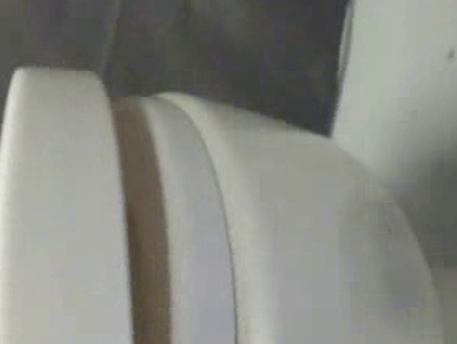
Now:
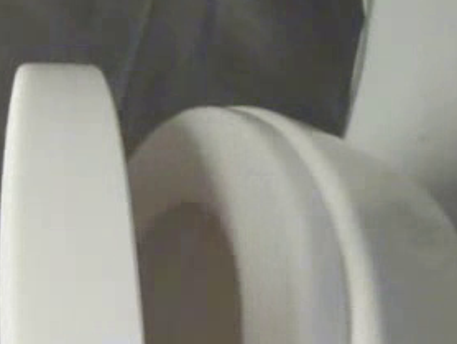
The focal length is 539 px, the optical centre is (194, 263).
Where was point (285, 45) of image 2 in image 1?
[266, 27]
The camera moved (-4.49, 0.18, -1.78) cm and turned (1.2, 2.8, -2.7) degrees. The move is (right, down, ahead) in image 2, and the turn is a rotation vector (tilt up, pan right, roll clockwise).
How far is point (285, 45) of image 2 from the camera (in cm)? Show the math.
Same point in image 1: (266, 27)
Lens distortion: too large to triangulate
Depth ≈ 70.5 cm
